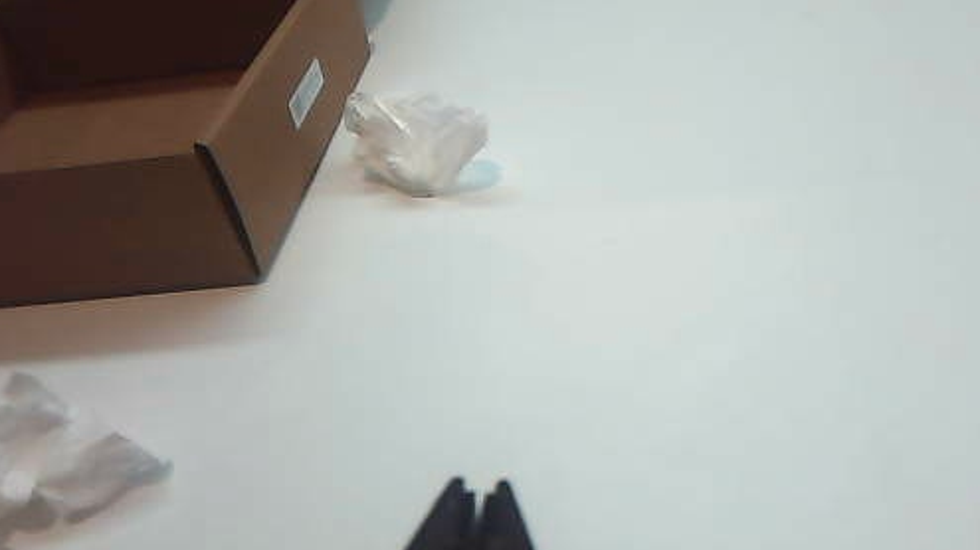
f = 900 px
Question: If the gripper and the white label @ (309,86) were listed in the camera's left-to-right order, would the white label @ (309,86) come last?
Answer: no

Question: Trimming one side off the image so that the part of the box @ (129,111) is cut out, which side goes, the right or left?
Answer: left

